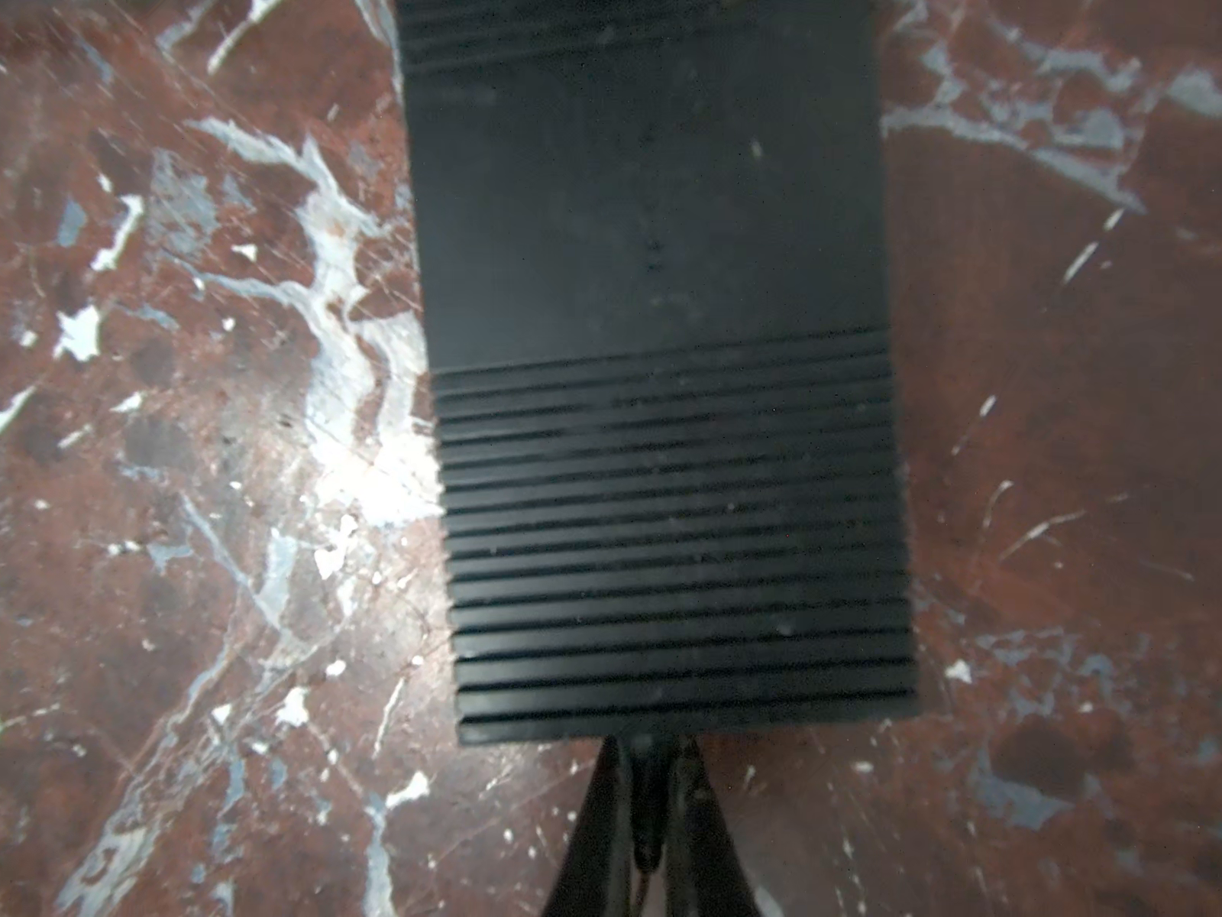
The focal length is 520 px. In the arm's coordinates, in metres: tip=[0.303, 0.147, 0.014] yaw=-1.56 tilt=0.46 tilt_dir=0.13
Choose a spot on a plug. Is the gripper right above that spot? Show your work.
Plug: pixel (646, 811)
Going straight down, the gripper lands at: (639, 736)
Error right in the image ~ 0.002 m
Error up in the image ~ -0.001 m
Image right, in the arm's axes = (cos(yaw), sin(yaw)) = (cos(-1.56), sin(-1.56)) = (0.011, -1.000)
Image up, in the arm's axes = (-sin(yaw), cos(yaw)) = (1.000, 0.011)
Move = error right * image right + error up * image up = 0.002 * (0.011, -1.000) + (-0.001) * (1.000, 0.011) = (-0.001, -0.002) m
Goal = tip + move = (0.303, 0.147) + (-0.001, -0.002) = (0.302, 0.145) m
Distance to move = sqrt((-0.001)**2 + (-0.002)**2) = 0.002 m
Lined up (within 0.02 m)? 0.002 < 0.02, so yes
